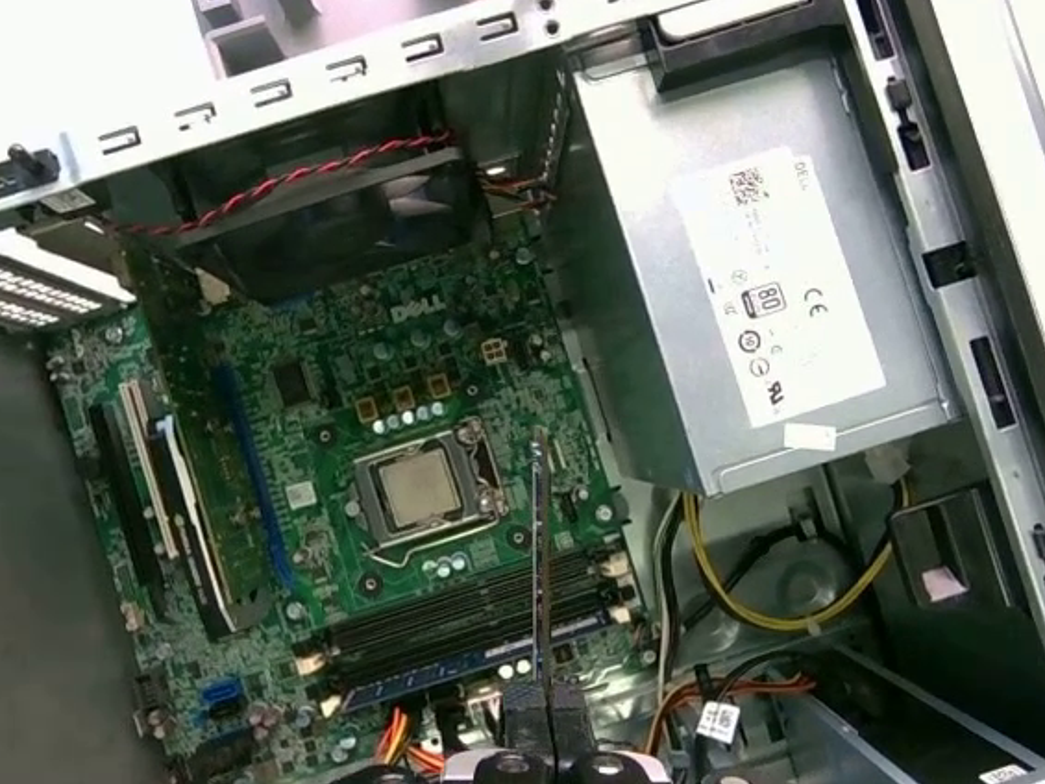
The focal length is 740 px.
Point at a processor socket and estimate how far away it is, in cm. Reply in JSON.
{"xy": [426, 487], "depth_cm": 34.8}
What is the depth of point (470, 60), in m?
0.204
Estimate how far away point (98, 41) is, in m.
0.362
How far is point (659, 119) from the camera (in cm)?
21.8
